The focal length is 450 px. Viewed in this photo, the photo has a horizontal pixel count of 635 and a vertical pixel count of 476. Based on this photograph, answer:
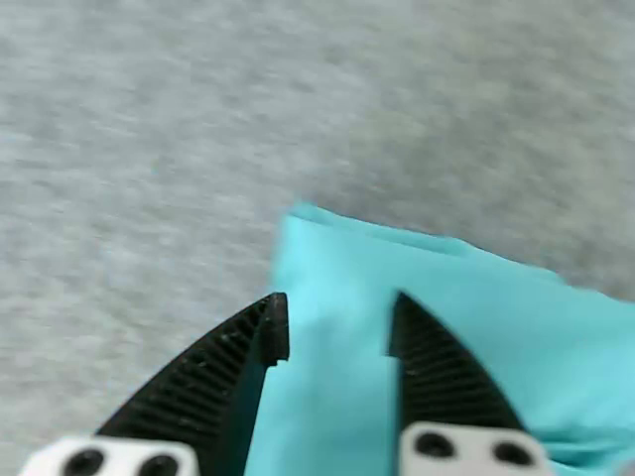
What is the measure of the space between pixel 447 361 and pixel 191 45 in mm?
146

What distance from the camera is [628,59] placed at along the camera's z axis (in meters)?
0.186

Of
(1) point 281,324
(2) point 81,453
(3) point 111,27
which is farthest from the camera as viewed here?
(3) point 111,27

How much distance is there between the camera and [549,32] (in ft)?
0.599

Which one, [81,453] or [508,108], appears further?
[508,108]

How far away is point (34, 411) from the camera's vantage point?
0.636ft

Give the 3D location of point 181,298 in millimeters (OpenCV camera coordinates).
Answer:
(-54, 29, 196)

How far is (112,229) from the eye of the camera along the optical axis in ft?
0.604

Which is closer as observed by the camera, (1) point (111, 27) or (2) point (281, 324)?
(2) point (281, 324)

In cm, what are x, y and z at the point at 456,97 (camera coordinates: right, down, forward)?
(6.1, -5.5, 18.4)

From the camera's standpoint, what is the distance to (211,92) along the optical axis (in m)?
0.178

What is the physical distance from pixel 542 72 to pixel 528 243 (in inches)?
2.77

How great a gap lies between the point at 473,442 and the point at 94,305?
0.532 ft

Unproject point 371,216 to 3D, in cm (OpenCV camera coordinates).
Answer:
(2.8, -0.7, 19.0)

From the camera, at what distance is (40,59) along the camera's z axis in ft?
0.562

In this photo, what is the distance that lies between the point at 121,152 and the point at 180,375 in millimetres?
114

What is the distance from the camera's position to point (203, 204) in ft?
0.622

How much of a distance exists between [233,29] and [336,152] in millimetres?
62

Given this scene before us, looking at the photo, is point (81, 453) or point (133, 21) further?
point (133, 21)

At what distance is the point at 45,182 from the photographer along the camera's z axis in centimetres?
17.8

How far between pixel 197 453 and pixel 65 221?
0.449ft

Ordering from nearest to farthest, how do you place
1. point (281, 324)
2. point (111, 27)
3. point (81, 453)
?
point (81, 453)
point (281, 324)
point (111, 27)

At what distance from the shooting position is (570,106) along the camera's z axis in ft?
0.615
